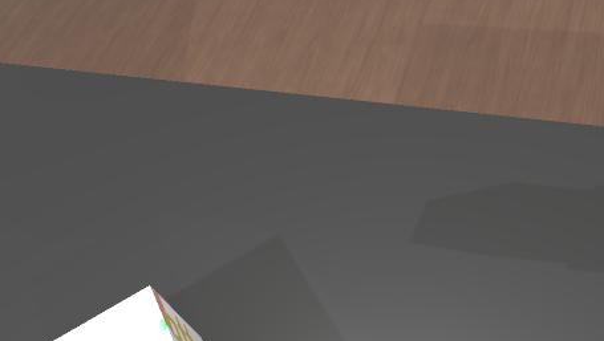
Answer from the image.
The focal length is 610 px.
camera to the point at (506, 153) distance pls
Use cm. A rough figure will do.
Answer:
22 centimeters.
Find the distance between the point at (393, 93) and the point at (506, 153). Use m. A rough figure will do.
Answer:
1.07 meters.
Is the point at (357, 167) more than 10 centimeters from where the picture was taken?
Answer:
Yep.
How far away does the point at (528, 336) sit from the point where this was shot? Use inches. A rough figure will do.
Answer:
7 inches.
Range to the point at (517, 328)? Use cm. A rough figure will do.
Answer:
18 centimeters.
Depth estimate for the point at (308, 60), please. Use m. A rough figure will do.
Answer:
1.39 meters.
